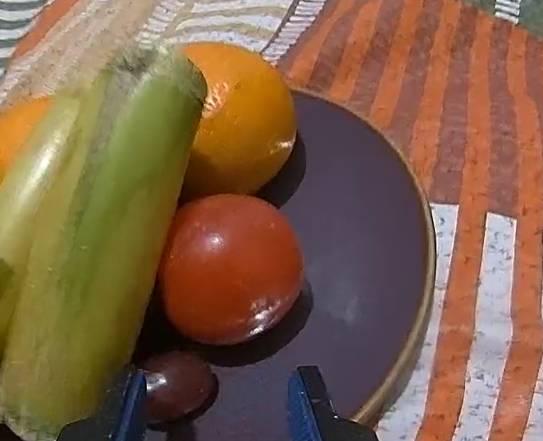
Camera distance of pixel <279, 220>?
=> Its depth is about 14.6 centimeters.
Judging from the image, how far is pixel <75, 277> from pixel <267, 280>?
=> They're about 5.2 centimeters apart.
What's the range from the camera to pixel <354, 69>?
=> About 26.2 centimeters from the camera.
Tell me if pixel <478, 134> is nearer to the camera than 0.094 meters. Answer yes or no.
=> No.
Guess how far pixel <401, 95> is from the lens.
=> Somewhere near 24.8 centimeters.
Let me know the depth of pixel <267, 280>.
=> The camera is 14.0 centimeters from pixel <267, 280>.
